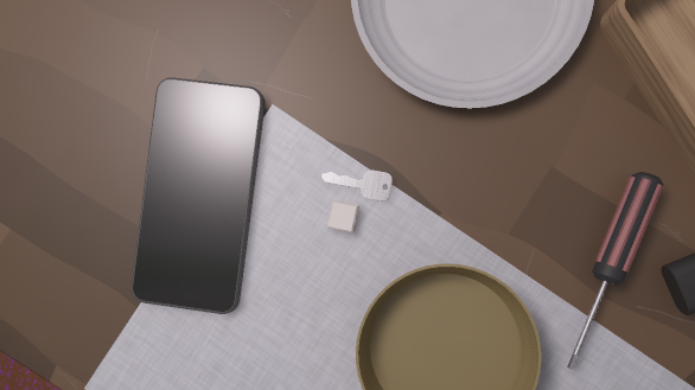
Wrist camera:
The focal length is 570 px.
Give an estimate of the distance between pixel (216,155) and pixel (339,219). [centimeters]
9.7cm
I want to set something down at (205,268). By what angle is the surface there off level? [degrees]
0 degrees
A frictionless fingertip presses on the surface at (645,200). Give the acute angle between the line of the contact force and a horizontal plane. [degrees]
83 degrees
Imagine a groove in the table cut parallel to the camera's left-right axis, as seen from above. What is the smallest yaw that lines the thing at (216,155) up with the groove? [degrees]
82 degrees
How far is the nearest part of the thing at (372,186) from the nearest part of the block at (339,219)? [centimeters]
0.7cm
